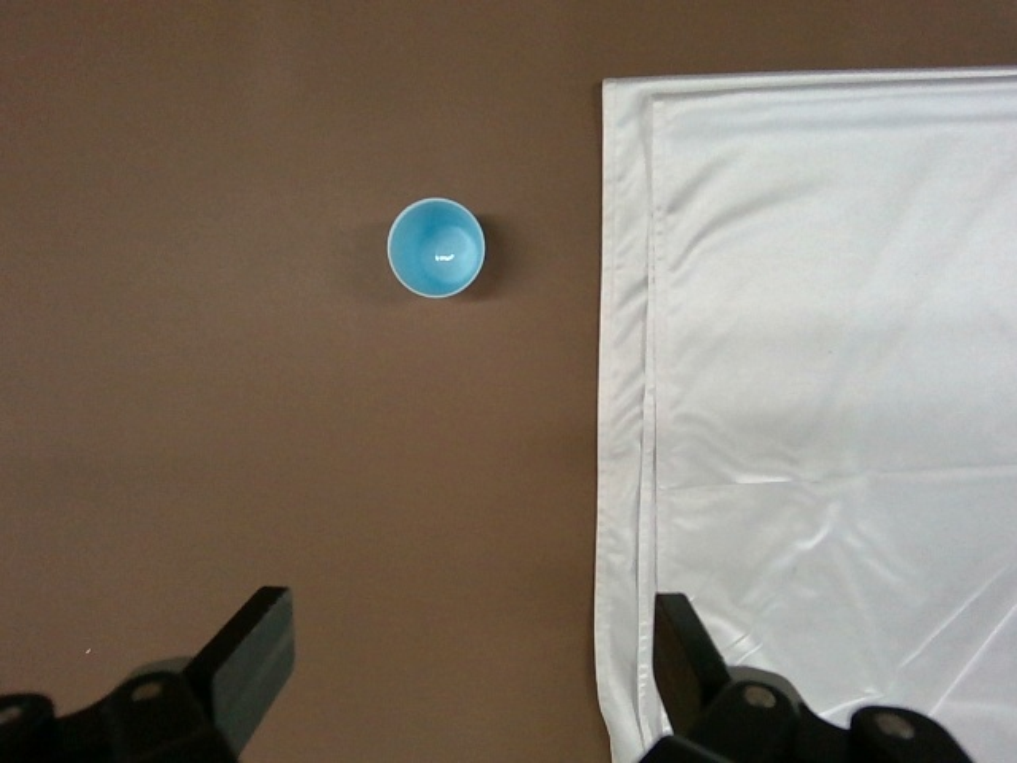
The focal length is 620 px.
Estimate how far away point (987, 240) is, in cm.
55.0
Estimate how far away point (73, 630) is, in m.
0.626
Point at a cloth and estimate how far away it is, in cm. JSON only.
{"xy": [806, 441], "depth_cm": 58.1}
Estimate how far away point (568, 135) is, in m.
0.546
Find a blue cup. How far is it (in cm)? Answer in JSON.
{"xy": [436, 239], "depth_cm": 55.7}
